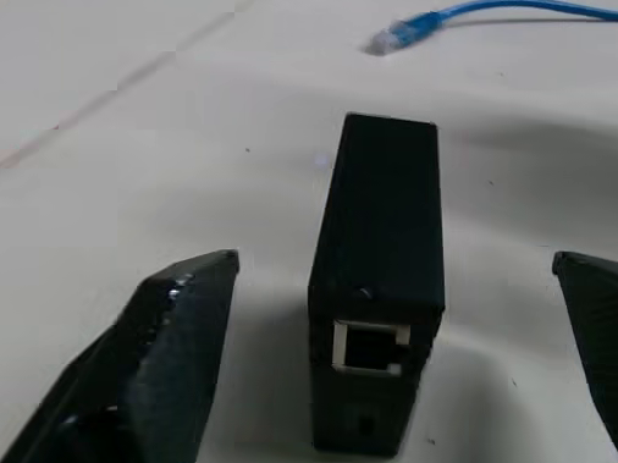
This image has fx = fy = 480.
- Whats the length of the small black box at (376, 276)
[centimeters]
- approx. 7.1 cm
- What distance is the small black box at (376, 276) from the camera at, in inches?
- approx. 2.9 in
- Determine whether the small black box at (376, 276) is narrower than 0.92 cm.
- no
